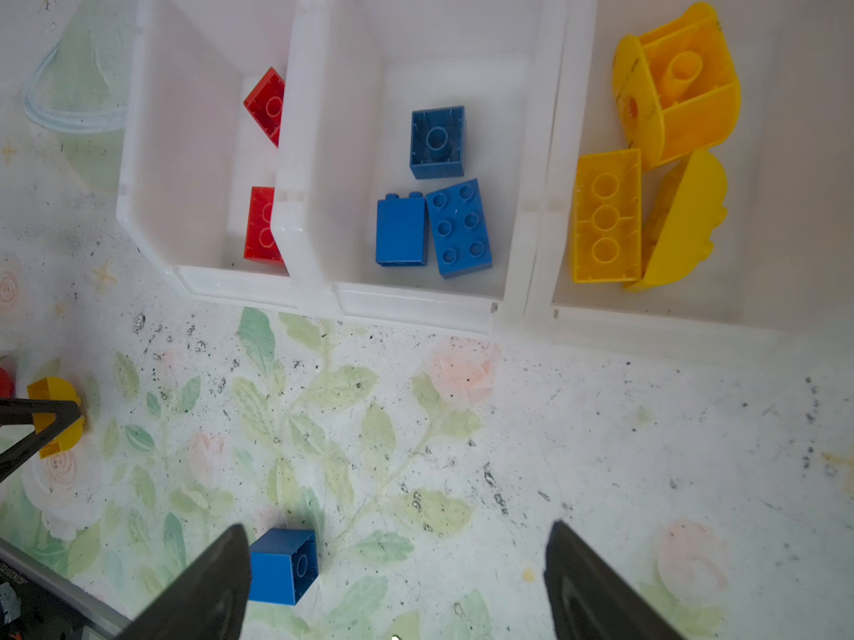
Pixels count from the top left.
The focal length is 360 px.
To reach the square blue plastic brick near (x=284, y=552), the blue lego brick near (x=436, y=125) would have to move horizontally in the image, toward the left.
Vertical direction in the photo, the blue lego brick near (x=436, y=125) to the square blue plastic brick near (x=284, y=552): down.
